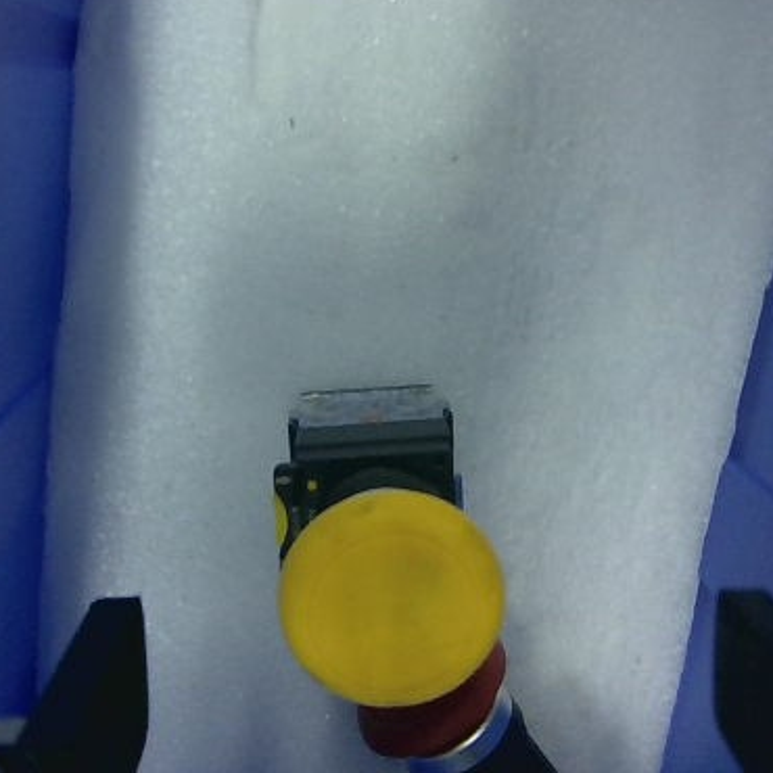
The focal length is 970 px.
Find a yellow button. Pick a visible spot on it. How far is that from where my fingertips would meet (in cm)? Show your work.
Where the fingertips would meet: at (423, 622), depth ≈ 16.0 cm
Yellow button: at (391, 594), depth ≈ 16.1 cm
Ahead = object depth − fingertip depth = 16.1 − 16.0 = 0.1 cm
Right of the fingertips ≈ -0.5 cm
Down from the fingertips ≈ -0.4 cm
Distance = √(ahead² + right² + down²) = √(0.1² + (-0.5)² + (-0.4)²) = 0.6 cm
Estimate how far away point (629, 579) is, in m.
0.249
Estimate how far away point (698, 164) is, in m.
0.230
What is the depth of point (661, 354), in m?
0.238
